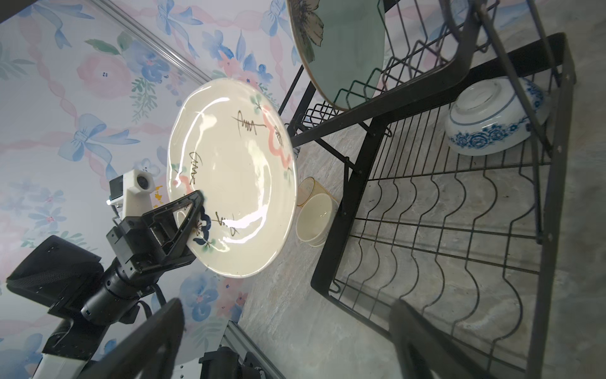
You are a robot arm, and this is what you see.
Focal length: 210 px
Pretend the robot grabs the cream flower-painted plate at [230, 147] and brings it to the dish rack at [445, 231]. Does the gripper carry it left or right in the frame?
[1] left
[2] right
2
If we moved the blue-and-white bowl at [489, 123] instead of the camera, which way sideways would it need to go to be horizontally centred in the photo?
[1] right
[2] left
2
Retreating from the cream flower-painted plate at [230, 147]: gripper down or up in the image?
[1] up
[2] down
2
